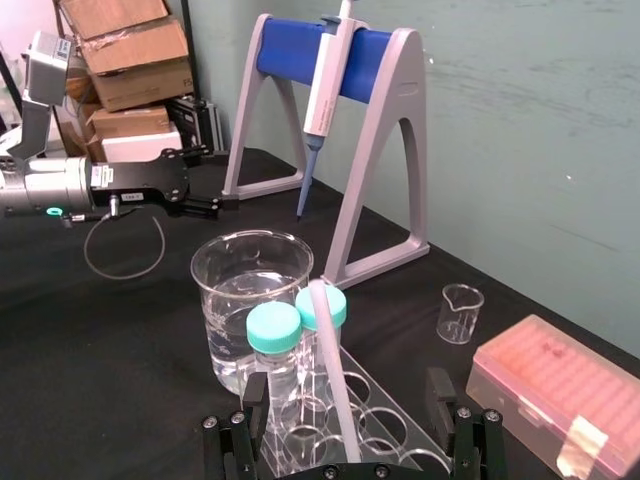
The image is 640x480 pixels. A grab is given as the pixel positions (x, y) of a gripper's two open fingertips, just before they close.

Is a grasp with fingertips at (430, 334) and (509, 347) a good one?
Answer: No

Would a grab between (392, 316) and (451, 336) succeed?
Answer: No

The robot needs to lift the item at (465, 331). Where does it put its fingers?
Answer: [[427, 309], [486, 328]]

